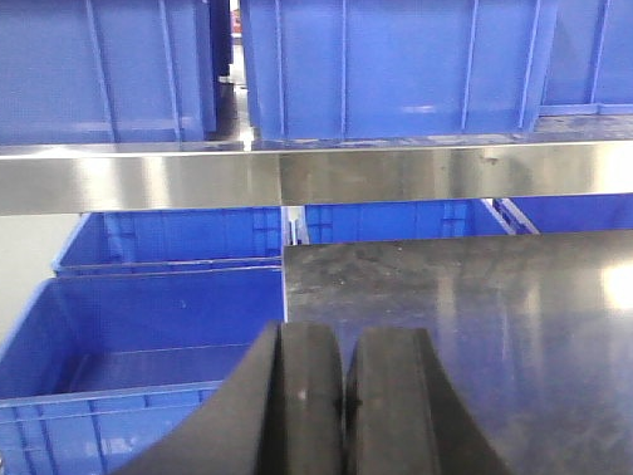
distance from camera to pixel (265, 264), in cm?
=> 114.4 cm
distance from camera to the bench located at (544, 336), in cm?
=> 49.3 cm
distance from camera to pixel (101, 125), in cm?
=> 63.2 cm
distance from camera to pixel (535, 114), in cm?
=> 68.0 cm
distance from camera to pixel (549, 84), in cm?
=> 76.8 cm
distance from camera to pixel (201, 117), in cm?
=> 63.8 cm
